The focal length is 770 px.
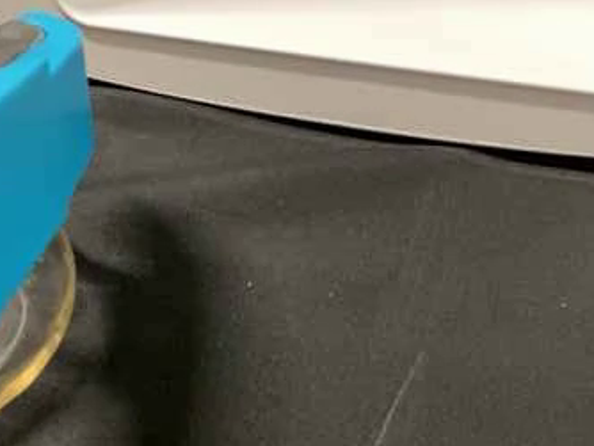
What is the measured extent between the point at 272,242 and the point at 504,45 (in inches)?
4.01

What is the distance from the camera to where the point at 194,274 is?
0.218m

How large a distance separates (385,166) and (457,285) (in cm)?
5.3

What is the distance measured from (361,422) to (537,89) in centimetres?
11.9

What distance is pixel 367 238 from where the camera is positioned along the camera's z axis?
0.231 meters

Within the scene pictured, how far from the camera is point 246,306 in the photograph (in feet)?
0.690

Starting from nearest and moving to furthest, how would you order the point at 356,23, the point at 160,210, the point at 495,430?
1. the point at 495,430
2. the point at 160,210
3. the point at 356,23

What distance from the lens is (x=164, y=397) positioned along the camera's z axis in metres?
0.189

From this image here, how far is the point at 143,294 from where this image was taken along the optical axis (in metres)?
0.212

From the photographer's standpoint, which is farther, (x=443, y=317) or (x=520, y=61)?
(x=520, y=61)

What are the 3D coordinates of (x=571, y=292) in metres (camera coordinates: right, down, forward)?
(0.074, 0.019, 0.218)

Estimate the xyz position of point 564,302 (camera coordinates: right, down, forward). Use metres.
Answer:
(0.071, 0.021, 0.215)

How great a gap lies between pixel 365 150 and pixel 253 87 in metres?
0.044

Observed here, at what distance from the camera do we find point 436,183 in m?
0.249

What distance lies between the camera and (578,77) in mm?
245

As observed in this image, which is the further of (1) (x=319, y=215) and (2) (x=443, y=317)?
(1) (x=319, y=215)

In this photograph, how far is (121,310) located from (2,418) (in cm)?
4.1

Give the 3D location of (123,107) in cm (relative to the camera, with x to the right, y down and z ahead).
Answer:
(-6.2, -4.1, 27.0)

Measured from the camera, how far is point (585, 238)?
23.3 cm

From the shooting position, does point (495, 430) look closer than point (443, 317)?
Yes

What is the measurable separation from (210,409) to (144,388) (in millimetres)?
18

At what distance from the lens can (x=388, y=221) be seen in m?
0.236

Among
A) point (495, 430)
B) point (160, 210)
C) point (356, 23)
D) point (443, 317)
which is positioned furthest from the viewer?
point (356, 23)
